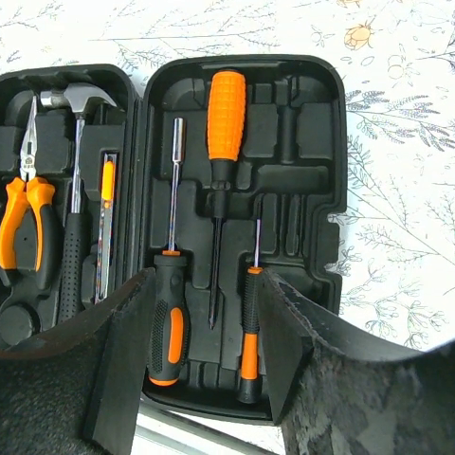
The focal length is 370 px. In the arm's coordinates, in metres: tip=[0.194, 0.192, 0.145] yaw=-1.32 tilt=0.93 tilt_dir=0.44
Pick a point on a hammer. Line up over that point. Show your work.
Hammer: pixel (78, 97)
Going straight down, the gripper lands at: (251, 263)
Offset right in the picture ≈ -0.138 m
Offset up in the picture ≈ 0.133 m
Picture right, in the arm's axes = (cos(yaw), sin(yaw)) = (cos(-1.32), sin(-1.32)) = (0.248, -0.969)
Picture up, in the arm's axes = (-sin(yaw), cos(yaw)) = (0.969, 0.248)
Move = offset right × picture right + offset up × picture up = -0.138 × (0.248, -0.969) + 0.133 × (0.969, 0.248) = (0.095, 0.167) m
Goal = tip + move = (0.194, 0.192) + (0.095, 0.167) = (0.289, 0.359) m
Length of the move = √(0.095² + 0.167²) = 0.192 m
Lined up before the move (within 0.02 m)? 0.192 ≥ 0.02, so no
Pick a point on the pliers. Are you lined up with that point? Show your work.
Pliers: pixel (38, 194)
Going straight down, the gripper lands at: (251, 263)
Offset right in the picture ≈ -0.174 m
Offset up in the picture ≈ 0.056 m
Picture right, in the arm's axes = (cos(yaw), sin(yaw)) = (cos(-1.32), sin(-1.32)) = (0.248, -0.969)
Picture up, in the arm's axes = (-sin(yaw), cos(yaw)) = (0.969, 0.248)
Move = offset right × picture right + offset up × picture up = -0.174 × (0.248, -0.969) + 0.056 × (0.969, 0.248) = (0.011, 0.182) m
Goal = tip + move = (0.194, 0.192) + (0.011, 0.182) = (0.205, 0.374) m
Length of the move = √(0.011² + 0.182²) = 0.182 m
Lined up (within 0.02 m)? 0.182 ≥ 0.02, so no
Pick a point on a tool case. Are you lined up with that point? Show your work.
Tool case: pixel (291, 171)
Going straight down, the gripper lands at: (251, 263)
Offset right in the picture ≈ 0.029 m
Offset up in the picture ≈ 0.067 m
Picture right, in the arm's axes = (cos(yaw), sin(yaw)) = (cos(-1.32), sin(-1.32)) = (0.248, -0.969)
Picture up, in the arm's axes = (-sin(yaw), cos(yaw)) = (0.969, 0.248)
Move = offset right × picture right + offset up × picture up = 0.029 × (0.248, -0.969) + 0.067 × (0.969, 0.248) = (0.072, -0.011) m
Goal = tip + move = (0.194, 0.192) + (0.072, -0.011) = (0.266, 0.181) m
Length of the move = √(0.072² + (-0.011)²) = 0.073 m
Lined up (within 0.02 m)? 0.073 ≥ 0.02, so no
